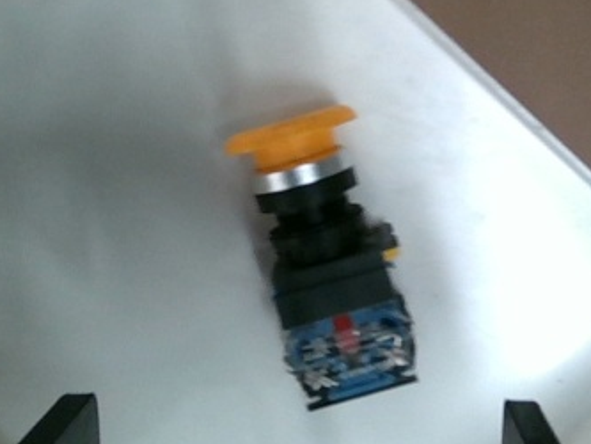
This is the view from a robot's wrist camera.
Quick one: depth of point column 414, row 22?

About 210 millimetres

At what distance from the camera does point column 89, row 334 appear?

About 229 millimetres

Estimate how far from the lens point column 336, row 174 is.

About 193 millimetres

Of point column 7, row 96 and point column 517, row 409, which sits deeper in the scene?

Point column 7, row 96

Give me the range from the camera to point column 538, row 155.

About 213 millimetres

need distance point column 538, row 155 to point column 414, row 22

About 58 millimetres

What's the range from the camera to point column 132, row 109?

About 215 millimetres

